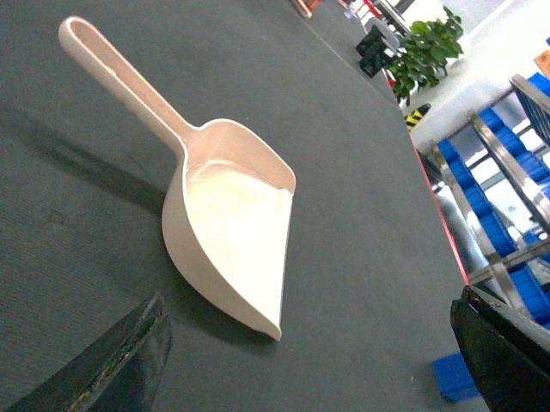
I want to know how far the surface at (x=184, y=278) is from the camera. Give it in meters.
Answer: 0.315
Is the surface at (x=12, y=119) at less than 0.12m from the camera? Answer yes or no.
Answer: No.
